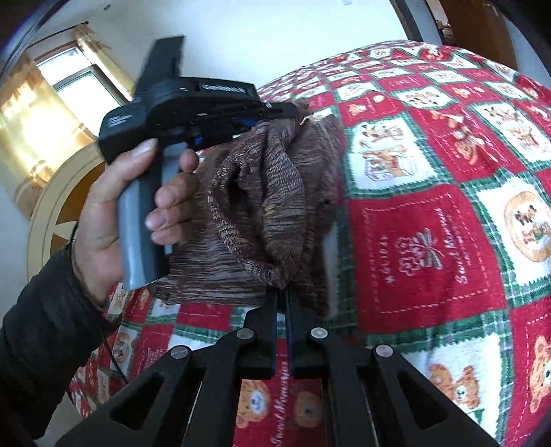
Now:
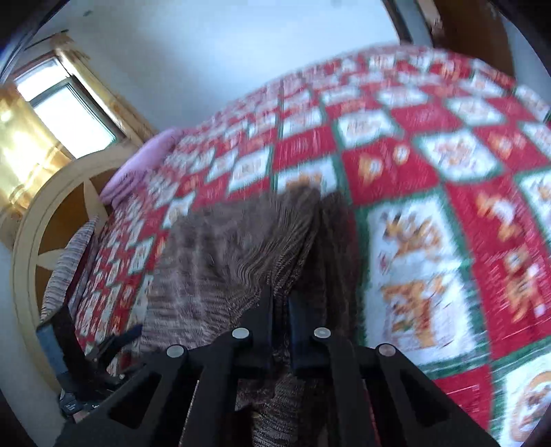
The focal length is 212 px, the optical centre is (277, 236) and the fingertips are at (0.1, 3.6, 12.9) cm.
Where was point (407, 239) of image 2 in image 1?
[379, 135]
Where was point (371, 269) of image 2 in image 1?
[353, 147]
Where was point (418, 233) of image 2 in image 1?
[387, 131]
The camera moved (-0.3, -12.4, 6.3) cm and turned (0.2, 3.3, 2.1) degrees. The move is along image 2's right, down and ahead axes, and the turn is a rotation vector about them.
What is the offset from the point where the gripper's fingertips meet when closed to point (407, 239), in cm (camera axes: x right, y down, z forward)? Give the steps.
Same point in image 1: (379, 135)
Lens distortion: too large to triangulate
Depth by eye ≈ 14.7 cm
Right of the camera ≈ 10.4 cm
Down from the camera ≈ 0.3 cm
From the fingertips = (right, down, depth) − fingertips = (10.4, 0.3, 14.7) − (0.1, 3.6, 12.9) = (10.3, -3.3, 1.8) cm
Between the fingers? no
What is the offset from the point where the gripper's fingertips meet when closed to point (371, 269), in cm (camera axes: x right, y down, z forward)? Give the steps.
Same point in image 1: (353, 147)
Lens distortion: too large to triangulate
Depth by eye ≈ 14.9 cm
Right of the camera ≈ 7.2 cm
Down from the camera ≈ 2.5 cm
From the fingertips = (right, down, depth) − fingertips = (7.2, 2.5, 14.9) − (0.1, 3.6, 12.9) = (7.1, -1.1, 2.0) cm
Between the fingers? no
